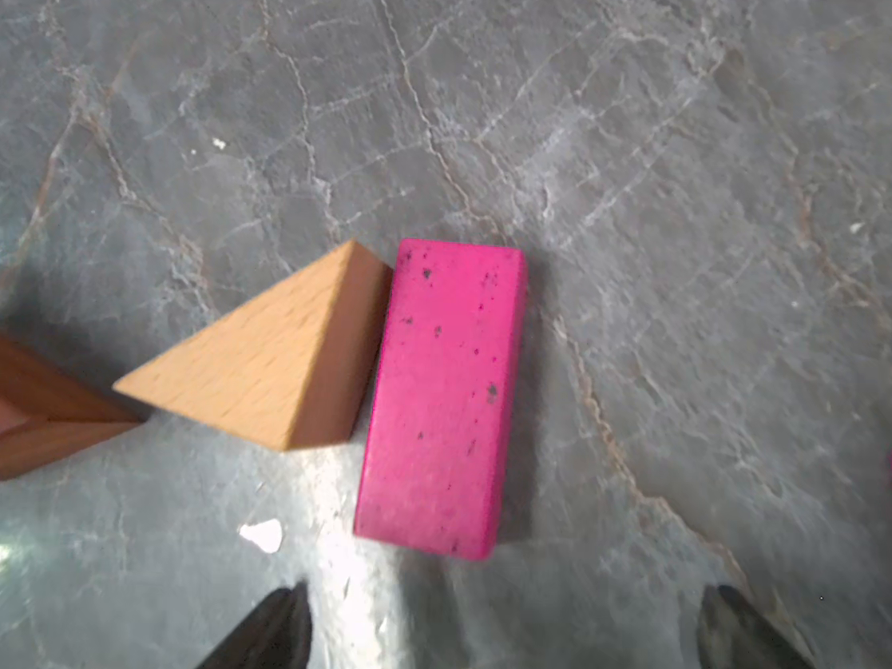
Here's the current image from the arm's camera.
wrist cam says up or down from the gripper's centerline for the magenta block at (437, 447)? Up
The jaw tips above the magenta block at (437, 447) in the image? No
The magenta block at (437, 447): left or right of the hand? Left
